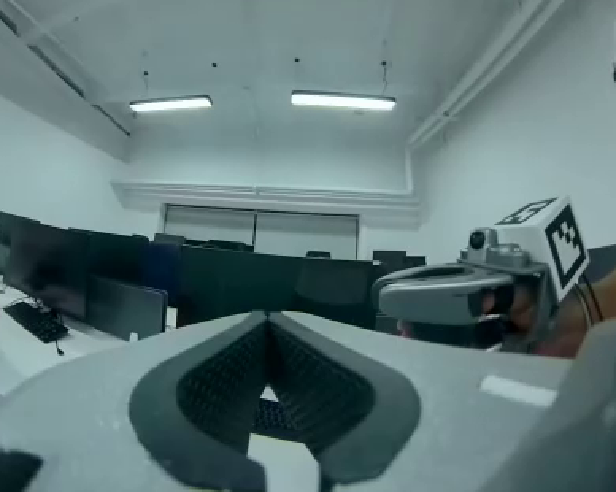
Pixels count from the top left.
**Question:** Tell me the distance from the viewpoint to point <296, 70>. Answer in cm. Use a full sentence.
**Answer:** The z-distance from the camera to point <296, 70> is 252.7 cm.

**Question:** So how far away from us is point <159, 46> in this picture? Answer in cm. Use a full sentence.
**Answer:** Point <159, 46> lies at roughly 189.6 cm from the camera.

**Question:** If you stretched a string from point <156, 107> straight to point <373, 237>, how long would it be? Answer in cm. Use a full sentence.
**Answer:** The distance of point <156, 107> from point <373, 237> is about 375.1 cm.

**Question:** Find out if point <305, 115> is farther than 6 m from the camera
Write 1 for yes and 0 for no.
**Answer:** 0

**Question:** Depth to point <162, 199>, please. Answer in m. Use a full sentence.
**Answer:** Point <162, 199> lies at roughly 3.842 m from the camera.

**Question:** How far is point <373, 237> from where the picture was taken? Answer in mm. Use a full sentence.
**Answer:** From the viewpoint of this photo, point <373, 237> is 3967 mm away.

